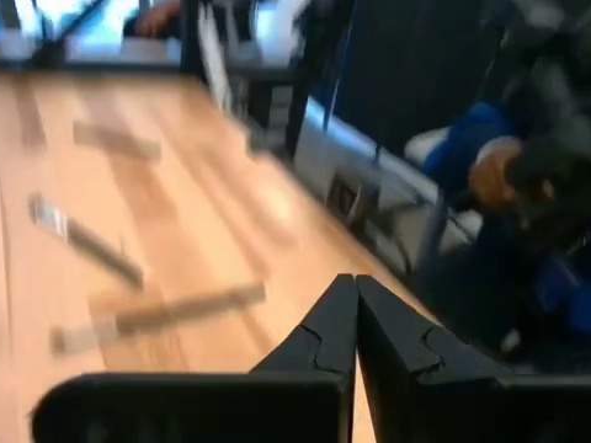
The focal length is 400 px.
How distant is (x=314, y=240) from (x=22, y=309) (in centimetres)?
22.8

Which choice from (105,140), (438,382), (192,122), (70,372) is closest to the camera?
(438,382)

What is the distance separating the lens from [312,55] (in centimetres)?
76.1

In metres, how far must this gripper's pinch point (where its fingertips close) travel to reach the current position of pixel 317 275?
0.23

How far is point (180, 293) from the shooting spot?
0.30m

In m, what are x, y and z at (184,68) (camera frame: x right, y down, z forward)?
(-0.183, -0.254, 0.673)

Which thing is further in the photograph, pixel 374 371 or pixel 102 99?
pixel 102 99

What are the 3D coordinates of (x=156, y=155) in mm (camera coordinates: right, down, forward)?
(-153, -73, 454)

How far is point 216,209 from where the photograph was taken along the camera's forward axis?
391 mm

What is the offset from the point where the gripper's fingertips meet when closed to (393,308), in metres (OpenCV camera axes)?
(0.003, -0.002, -0.027)

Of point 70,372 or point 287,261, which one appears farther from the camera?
point 287,261

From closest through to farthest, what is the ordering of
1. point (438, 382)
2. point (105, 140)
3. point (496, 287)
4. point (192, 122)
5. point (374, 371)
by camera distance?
1. point (438, 382)
2. point (374, 371)
3. point (496, 287)
4. point (105, 140)
5. point (192, 122)

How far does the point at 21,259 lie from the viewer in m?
0.30

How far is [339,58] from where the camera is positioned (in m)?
0.79

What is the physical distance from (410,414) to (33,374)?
0.805ft

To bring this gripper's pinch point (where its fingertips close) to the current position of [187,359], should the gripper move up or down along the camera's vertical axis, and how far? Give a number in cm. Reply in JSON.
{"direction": "down", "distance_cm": 6.8}

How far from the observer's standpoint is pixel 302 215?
1.341 ft

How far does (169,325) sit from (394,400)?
233 millimetres

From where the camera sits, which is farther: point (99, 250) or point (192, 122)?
point (192, 122)

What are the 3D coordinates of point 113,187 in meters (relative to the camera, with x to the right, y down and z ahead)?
(-0.173, -0.032, 0.392)

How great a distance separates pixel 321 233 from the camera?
0.39 m

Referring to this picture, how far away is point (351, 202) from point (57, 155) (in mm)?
304

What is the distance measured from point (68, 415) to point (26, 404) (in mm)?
233

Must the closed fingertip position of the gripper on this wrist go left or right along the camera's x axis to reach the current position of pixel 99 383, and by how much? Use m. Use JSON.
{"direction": "left", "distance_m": 0.034}

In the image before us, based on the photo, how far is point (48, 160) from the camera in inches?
16.10

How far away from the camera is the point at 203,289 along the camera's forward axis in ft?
1.01

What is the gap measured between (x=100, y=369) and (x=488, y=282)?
1.126ft
